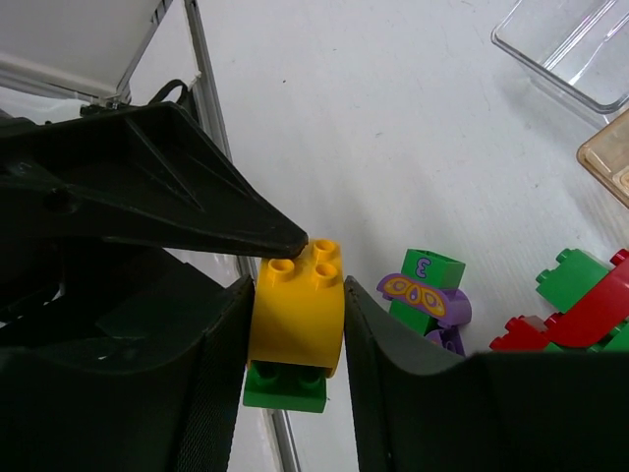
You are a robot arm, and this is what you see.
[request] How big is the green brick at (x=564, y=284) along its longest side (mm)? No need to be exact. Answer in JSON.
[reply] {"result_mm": 31}
